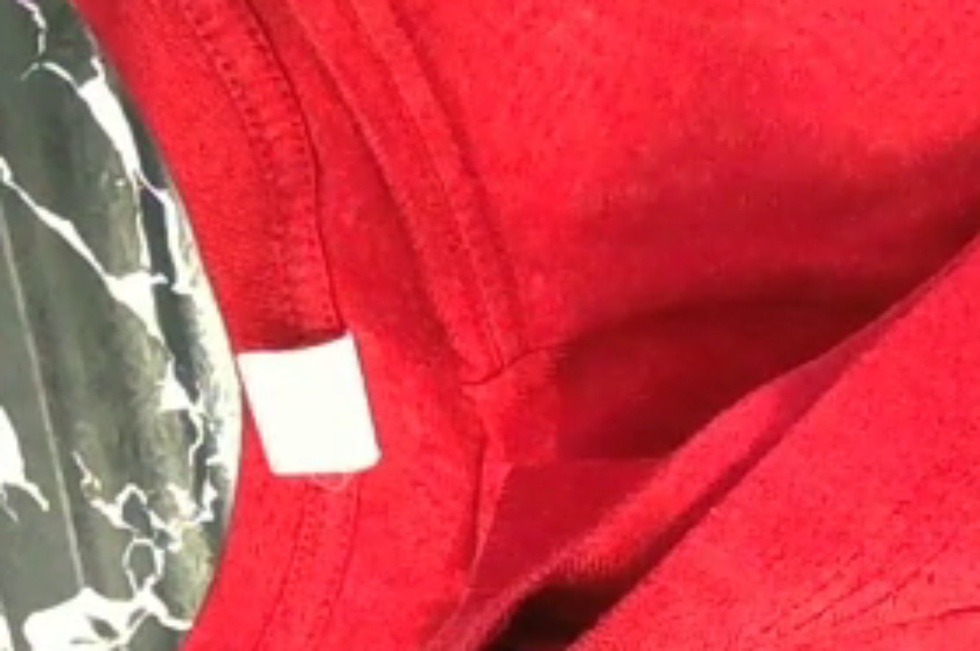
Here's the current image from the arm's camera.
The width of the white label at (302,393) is 2.0 centimeters.
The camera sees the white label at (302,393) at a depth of 24.7 centimeters.
